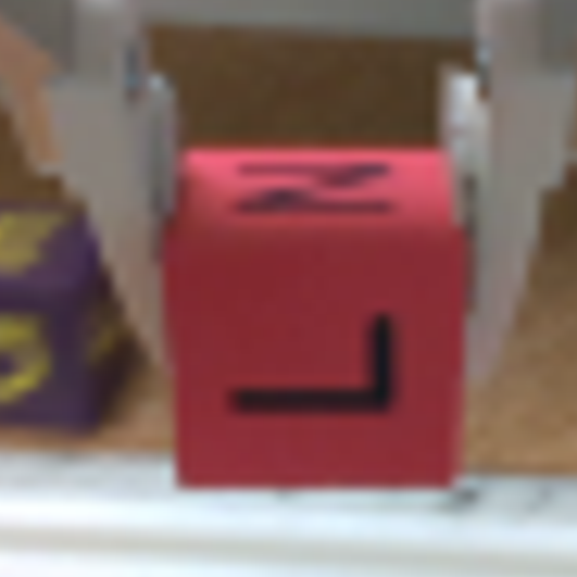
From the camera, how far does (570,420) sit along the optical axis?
265mm

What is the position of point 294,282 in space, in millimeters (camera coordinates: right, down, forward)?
(1, -1, 165)

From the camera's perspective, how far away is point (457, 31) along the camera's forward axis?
49.5cm

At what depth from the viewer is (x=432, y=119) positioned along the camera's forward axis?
43.2 centimetres

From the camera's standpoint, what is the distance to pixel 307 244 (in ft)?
0.534

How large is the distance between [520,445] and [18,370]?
0.321 feet

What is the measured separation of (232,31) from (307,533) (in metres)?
0.287

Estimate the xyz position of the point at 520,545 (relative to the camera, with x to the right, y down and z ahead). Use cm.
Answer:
(4.4, 4.9, 25.0)

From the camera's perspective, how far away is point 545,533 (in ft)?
0.829

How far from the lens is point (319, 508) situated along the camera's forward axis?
259mm

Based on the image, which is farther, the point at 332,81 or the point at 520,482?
the point at 332,81

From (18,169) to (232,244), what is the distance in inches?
8.73

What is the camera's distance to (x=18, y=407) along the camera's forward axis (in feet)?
0.837

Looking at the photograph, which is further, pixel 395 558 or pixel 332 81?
pixel 332 81

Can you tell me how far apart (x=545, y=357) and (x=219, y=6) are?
10.28 inches

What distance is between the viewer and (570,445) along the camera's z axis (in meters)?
0.259

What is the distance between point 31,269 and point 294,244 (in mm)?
96

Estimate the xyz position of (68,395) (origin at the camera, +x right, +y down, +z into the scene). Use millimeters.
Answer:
(-41, 20, 251)

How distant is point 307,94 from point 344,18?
63mm

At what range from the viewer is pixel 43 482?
0.848 feet
